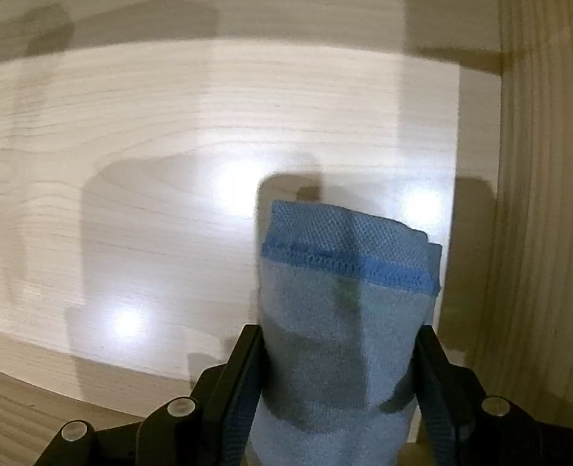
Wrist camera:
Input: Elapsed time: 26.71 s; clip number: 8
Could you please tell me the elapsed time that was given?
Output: 26.71 s
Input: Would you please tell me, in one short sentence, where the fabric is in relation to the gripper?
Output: The fabric is between the two gripper fingers.
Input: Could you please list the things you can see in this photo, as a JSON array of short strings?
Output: ["folded or rolled blue-grey fabric item", "black gripper fingers", "pale wood-grain surface with raised edges"]
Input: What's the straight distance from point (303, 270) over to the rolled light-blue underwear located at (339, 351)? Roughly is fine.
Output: approx. 2 centimeters
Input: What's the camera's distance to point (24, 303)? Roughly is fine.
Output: approx. 16 centimeters
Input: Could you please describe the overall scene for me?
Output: A dark gripper reaches in from the bottom of the view, with its fingers on either side of a blue-grey bundle of fabric. Around it is a pale wood-grain surface with raised edges, like a drawer or shallow box. Bright spots of light reflect off the surface, and there are soft shadows.
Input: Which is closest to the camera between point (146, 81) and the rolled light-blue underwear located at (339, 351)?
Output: the rolled light-blue underwear located at (339, 351)
